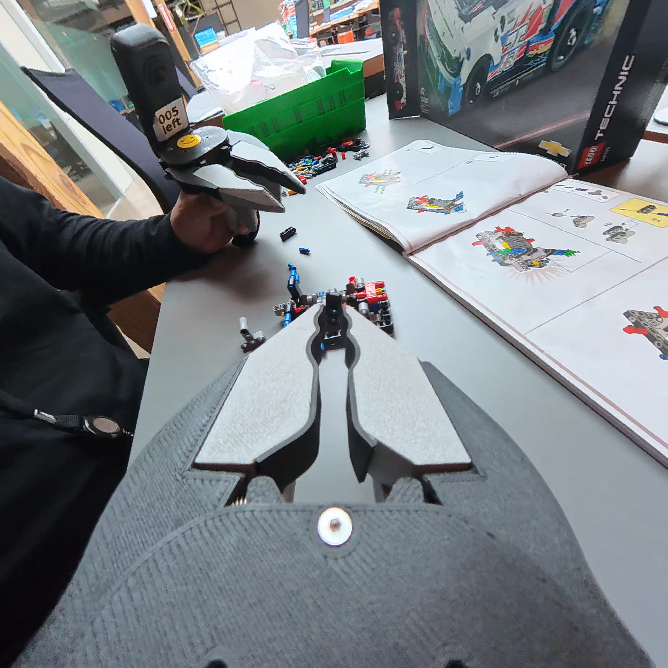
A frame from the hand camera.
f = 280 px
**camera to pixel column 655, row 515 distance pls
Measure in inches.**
Approximately 4.8in.

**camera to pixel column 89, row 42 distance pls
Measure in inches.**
Approximately 166.1in.

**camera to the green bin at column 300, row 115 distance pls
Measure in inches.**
Approximately 21.1in.

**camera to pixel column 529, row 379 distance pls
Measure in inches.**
Approximately 6.9in.

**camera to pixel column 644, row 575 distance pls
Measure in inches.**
Approximately 4.4in.

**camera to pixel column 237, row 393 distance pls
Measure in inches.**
Approximately 3.2in.

